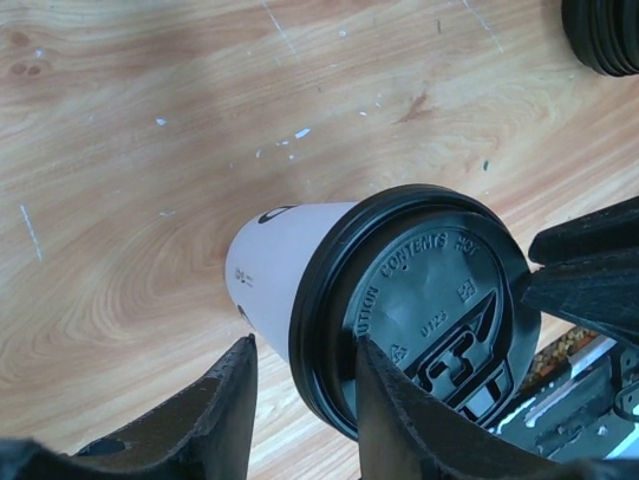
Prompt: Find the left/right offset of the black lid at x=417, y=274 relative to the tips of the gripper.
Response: 0.034 metres to the right.

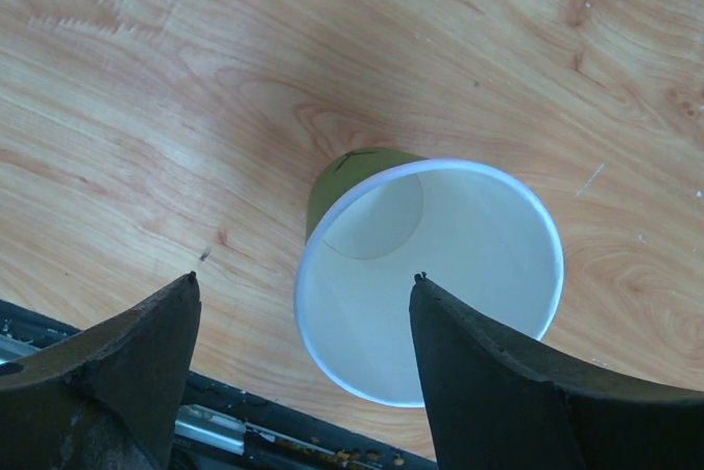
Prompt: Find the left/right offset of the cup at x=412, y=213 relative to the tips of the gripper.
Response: 0.059 metres to the right.

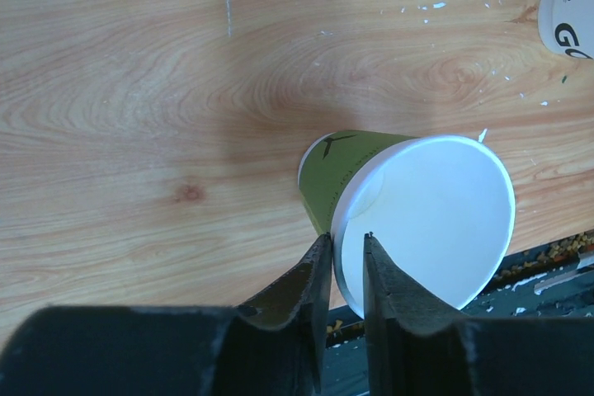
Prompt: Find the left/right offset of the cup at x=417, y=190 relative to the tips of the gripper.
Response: 0.040 metres to the right.

